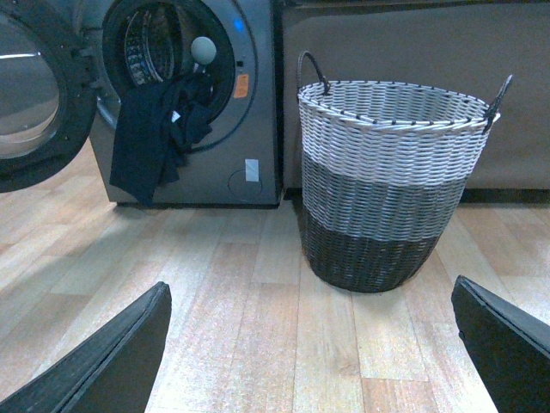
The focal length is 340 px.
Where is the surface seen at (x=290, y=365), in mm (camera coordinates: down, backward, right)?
(299, -661, 30)

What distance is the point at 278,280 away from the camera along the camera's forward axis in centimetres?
86.8

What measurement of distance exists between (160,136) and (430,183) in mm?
735

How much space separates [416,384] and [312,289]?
0.990 ft

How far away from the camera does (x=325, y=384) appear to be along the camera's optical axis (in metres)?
0.626

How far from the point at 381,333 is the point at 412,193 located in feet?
0.994

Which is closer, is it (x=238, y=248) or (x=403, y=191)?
(x=403, y=191)

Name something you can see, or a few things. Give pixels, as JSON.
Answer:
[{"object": "small white tag", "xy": [176, 116]}]

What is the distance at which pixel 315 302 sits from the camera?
802 millimetres

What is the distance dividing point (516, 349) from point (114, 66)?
1.089 meters

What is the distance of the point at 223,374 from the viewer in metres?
0.645

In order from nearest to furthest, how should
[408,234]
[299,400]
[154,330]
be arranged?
[154,330], [299,400], [408,234]

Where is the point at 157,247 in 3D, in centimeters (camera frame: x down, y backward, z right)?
(10.7, -99.7, -34.3)

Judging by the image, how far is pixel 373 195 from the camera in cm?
69.0

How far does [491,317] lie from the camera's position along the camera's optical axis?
83mm

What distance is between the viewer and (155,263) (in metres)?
0.933

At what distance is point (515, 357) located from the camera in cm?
7.7

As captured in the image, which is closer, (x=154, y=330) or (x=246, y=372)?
(x=154, y=330)
